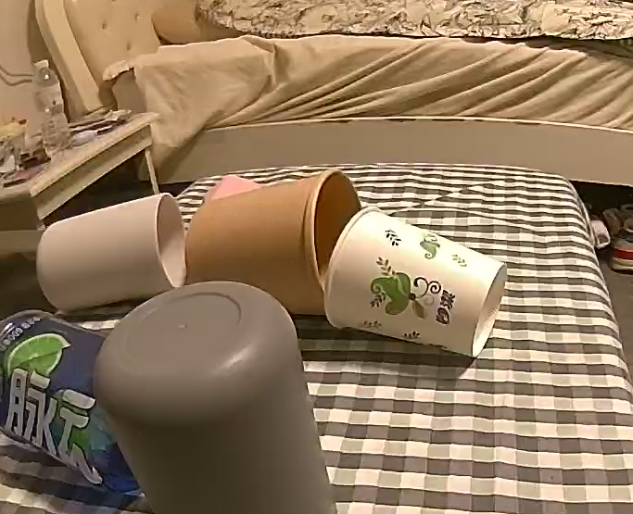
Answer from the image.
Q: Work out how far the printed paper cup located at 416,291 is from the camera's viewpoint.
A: 11.1 inches
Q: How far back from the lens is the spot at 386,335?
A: 12.9 inches
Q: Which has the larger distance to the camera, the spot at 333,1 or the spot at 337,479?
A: the spot at 333,1
